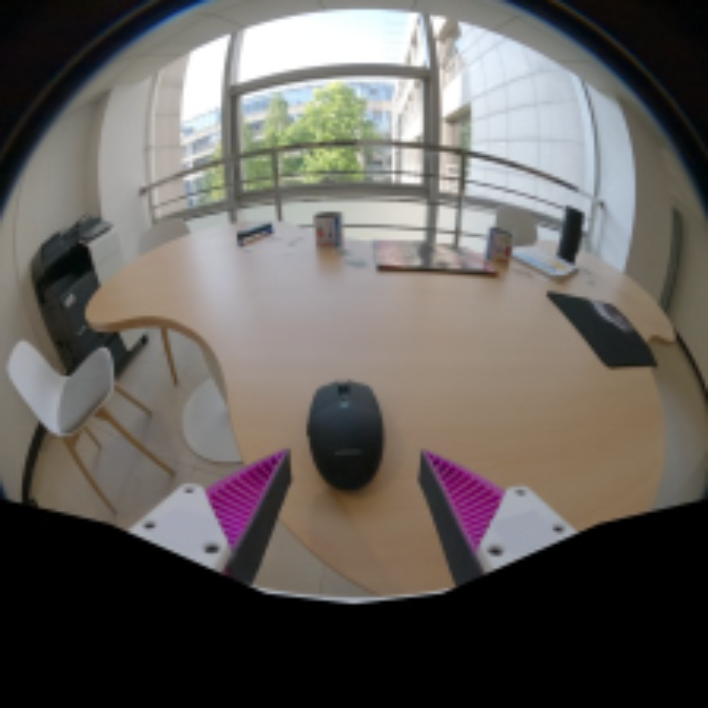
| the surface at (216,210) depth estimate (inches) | 73.1 |
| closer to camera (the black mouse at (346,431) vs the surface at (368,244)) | black mouse at (346,431) |
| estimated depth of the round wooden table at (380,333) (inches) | 14.7 |
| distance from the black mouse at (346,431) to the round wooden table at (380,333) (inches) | 7.4 |
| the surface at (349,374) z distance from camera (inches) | 12.3 |
